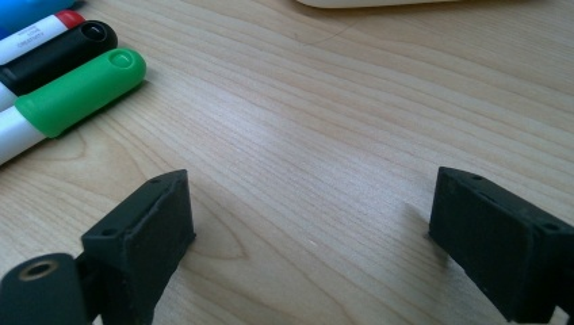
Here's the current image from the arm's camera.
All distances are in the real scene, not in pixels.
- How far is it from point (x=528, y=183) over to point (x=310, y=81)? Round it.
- About 9 cm.
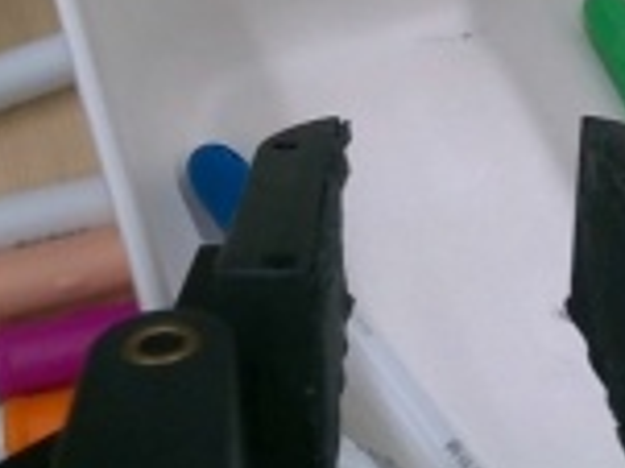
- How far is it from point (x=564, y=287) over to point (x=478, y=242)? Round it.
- About 3 cm.
